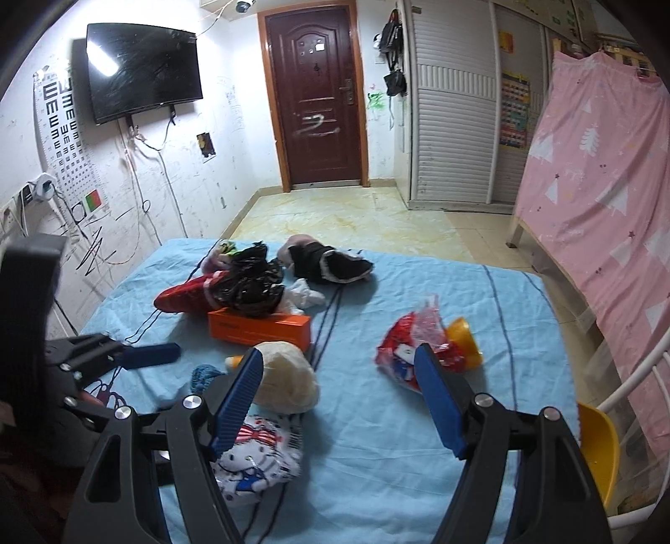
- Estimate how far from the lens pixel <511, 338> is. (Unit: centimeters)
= 19.3
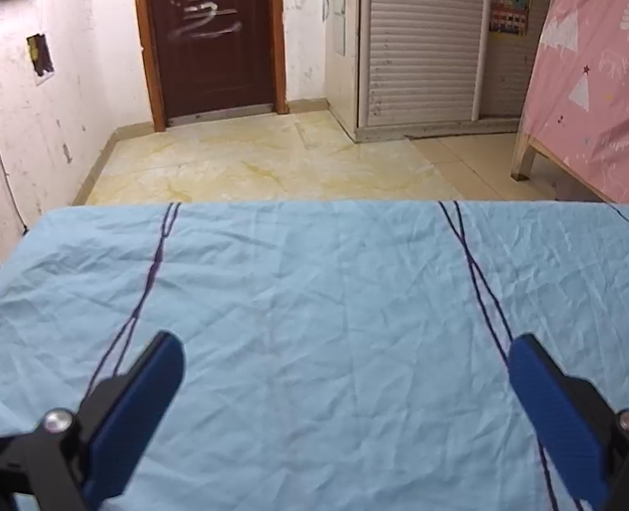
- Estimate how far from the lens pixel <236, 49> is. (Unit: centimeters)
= 222.7
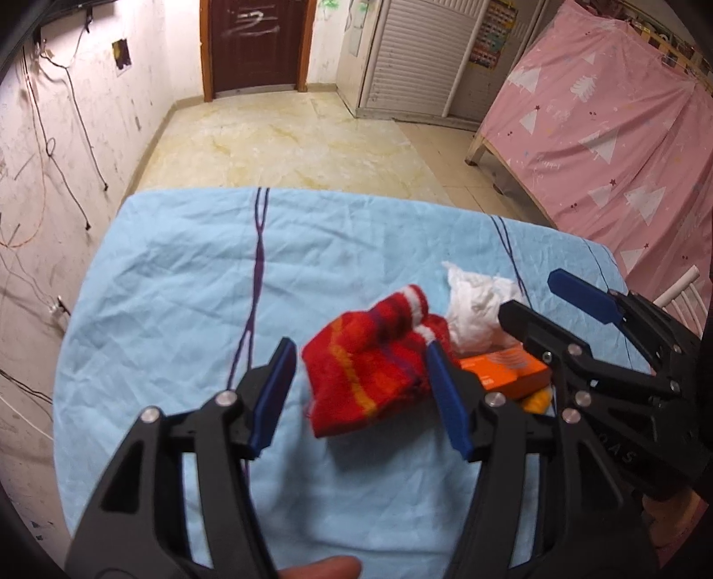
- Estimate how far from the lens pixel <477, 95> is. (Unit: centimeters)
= 180.5
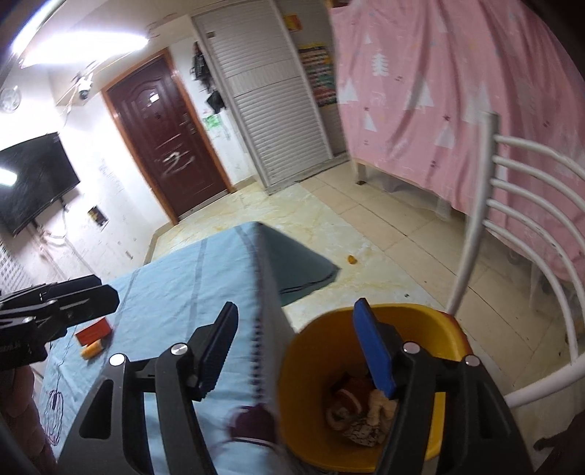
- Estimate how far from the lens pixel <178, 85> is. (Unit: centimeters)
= 169.7
